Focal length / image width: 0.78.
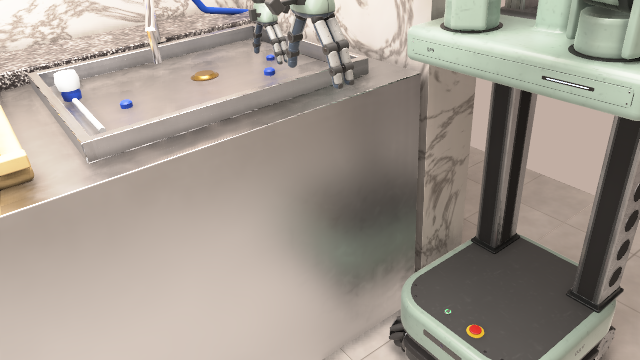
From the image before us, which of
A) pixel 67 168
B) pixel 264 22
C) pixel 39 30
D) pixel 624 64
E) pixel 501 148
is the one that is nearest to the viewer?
pixel 624 64

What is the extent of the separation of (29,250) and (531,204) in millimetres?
2089

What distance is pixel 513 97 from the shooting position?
1407 mm

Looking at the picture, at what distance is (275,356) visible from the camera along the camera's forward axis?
4.957 ft

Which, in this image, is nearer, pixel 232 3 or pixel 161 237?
pixel 161 237

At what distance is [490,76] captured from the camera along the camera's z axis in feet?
3.672

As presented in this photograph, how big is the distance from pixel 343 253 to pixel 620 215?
0.748 metres

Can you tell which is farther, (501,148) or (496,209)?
(496,209)

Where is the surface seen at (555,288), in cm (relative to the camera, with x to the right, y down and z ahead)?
(71.2, 32.8, 151.1)

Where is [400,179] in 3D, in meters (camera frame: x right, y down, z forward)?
(0.250, -0.002, 1.550)

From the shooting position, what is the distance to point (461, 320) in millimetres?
1428

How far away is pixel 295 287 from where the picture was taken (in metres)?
1.449

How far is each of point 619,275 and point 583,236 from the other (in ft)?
2.430

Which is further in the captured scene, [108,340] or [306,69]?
[306,69]

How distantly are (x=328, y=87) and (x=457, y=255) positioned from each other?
2.412ft

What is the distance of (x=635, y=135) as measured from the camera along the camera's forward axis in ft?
3.842

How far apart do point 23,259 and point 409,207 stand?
109.4 centimetres

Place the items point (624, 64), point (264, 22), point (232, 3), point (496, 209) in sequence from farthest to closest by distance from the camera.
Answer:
point (232, 3), point (496, 209), point (264, 22), point (624, 64)

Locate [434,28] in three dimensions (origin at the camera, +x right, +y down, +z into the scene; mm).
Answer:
(283, -374, 1235)

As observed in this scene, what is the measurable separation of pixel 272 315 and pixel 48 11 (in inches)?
54.27

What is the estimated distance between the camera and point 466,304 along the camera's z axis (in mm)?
1480

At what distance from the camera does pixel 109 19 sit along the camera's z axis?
1960mm

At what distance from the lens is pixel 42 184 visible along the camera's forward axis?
3.282ft
